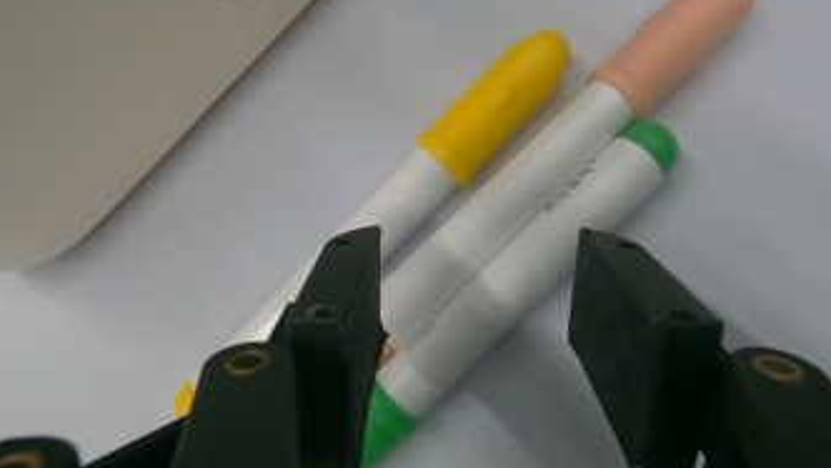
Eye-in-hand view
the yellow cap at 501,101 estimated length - 4.5 cm.
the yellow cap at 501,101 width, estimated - 1.5 cm.
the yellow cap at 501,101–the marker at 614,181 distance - 3.4 cm.
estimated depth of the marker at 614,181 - 12.7 cm.
